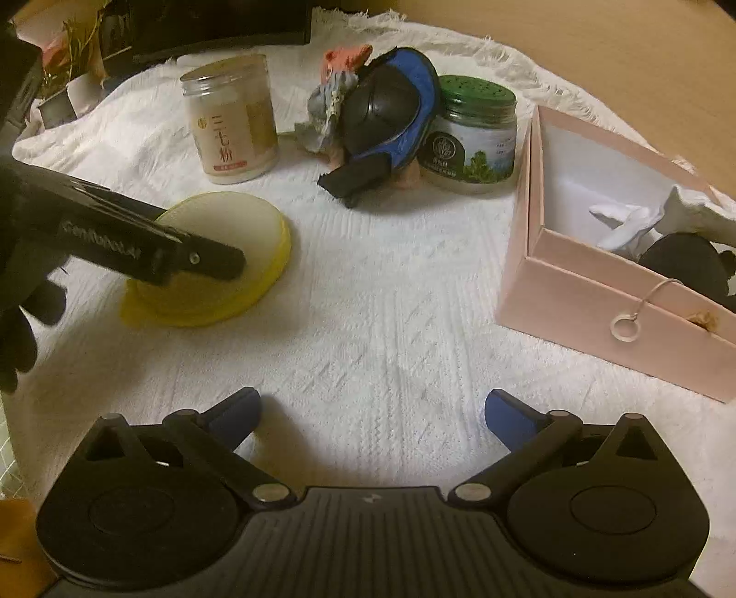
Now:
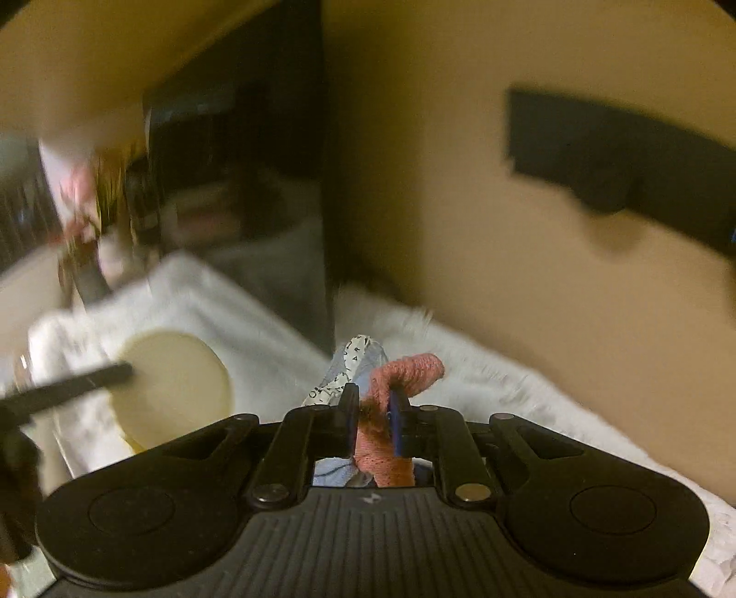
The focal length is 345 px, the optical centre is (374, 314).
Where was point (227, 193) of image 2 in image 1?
out of view
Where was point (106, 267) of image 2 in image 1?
[74, 101]
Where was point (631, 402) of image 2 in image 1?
[617, 75]
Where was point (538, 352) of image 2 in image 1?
[514, 34]
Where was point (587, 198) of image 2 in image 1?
out of view
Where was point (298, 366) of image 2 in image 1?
[269, 81]
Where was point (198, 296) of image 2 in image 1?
[169, 71]
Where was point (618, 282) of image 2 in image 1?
out of view
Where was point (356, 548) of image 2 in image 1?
on the gripper
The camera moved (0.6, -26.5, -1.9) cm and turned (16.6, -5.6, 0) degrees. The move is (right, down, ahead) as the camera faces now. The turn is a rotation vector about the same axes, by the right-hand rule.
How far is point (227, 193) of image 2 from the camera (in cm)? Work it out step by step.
In image 1: out of view, so can't triangulate
Depth ≈ 44.2 cm
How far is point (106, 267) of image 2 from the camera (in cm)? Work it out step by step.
In image 1: (74, 101)
Lens distortion: too large to triangulate
Depth ≈ 76.2 cm
